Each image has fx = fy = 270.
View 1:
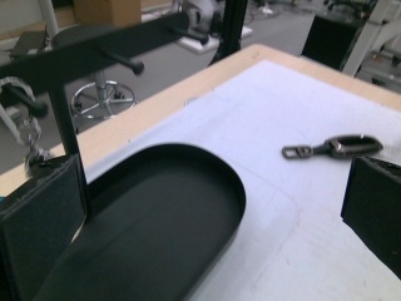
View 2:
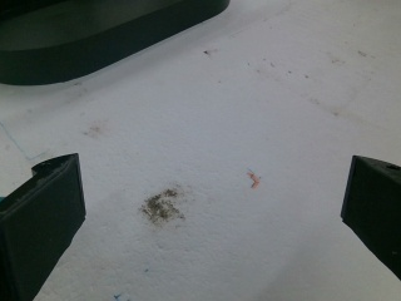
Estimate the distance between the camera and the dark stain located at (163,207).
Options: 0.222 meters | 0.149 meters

0.149 meters

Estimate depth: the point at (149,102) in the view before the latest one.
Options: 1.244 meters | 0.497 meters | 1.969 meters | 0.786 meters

0.497 meters

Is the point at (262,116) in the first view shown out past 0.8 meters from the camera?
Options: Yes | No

No

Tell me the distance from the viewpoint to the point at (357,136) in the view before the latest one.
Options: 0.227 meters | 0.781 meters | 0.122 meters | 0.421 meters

0.421 meters

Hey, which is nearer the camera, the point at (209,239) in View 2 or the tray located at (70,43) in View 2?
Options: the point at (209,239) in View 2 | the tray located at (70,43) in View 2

the point at (209,239) in View 2

